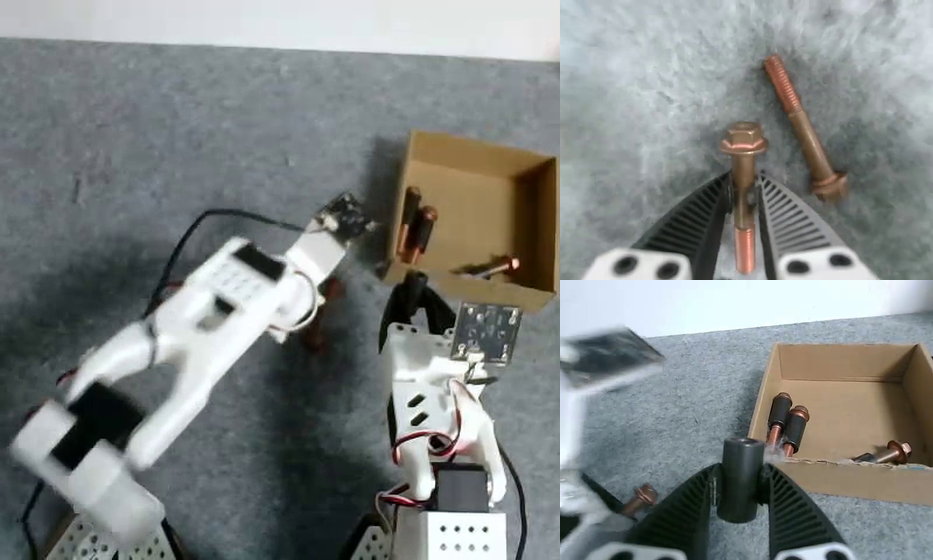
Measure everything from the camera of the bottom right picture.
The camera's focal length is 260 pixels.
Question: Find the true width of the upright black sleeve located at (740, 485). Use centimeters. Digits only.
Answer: 1.7

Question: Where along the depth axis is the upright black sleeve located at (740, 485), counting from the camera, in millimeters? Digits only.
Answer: 117

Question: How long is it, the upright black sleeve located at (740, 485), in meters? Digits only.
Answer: 0.038

